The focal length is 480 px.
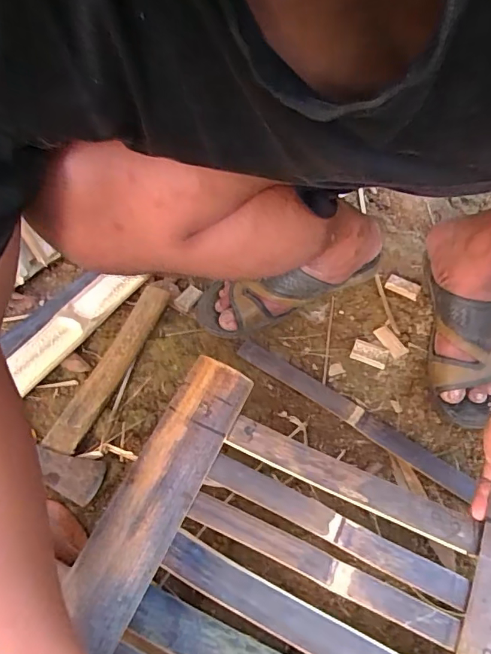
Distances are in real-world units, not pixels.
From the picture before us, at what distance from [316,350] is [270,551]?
0.958 ft

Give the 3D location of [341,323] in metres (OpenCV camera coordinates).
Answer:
(0.128, -0.004, 0.639)

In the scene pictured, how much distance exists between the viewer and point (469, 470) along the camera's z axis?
526 millimetres

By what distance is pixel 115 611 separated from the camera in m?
0.335

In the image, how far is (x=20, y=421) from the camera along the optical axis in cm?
29.8

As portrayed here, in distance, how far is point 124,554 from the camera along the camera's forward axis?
1.147 feet

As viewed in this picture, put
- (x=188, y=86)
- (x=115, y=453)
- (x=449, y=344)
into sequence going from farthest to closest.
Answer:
(x=449, y=344)
(x=115, y=453)
(x=188, y=86)

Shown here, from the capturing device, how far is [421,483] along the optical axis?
52.8 cm

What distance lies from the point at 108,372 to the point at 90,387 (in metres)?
0.027

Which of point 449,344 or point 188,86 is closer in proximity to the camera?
point 188,86

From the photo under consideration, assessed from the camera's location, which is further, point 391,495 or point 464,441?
point 464,441

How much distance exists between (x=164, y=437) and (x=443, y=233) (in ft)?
1.400

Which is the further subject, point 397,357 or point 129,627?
point 397,357

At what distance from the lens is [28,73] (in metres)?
0.195

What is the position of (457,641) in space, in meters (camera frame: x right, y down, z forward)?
(0.155, 0.230, 0.347)

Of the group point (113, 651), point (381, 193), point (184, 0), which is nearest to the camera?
point (184, 0)

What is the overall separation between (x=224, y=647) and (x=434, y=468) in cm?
30.4

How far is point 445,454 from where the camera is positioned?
53.9 cm

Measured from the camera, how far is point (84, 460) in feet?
1.644

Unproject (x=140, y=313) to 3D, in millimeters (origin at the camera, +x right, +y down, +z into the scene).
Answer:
(-134, -17, 608)

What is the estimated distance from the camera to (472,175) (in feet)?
0.854

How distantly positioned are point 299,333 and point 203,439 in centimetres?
26.9

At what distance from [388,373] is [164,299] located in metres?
0.302
